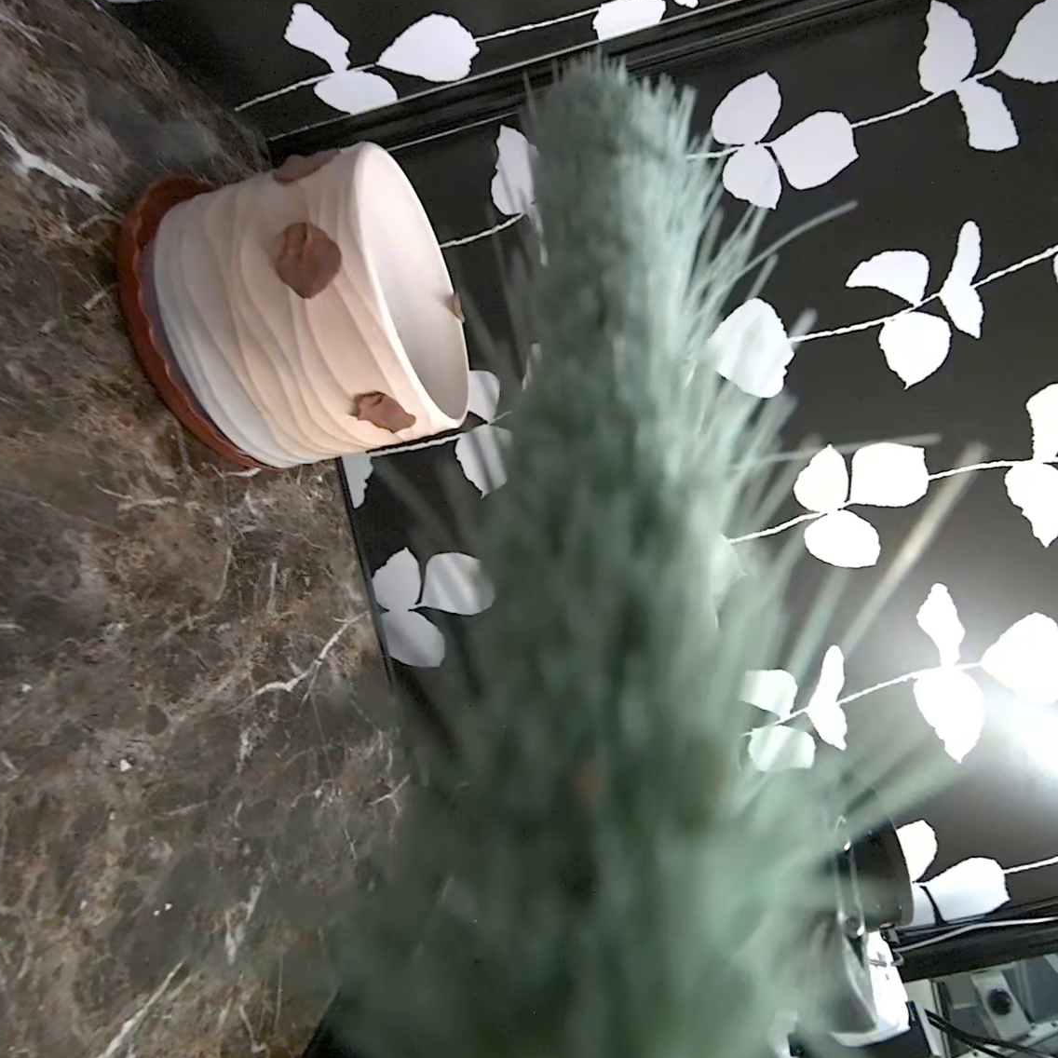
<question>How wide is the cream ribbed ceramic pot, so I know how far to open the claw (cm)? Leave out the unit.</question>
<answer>23.7</answer>
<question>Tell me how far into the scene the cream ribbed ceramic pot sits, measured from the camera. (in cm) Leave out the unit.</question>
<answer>40.7</answer>
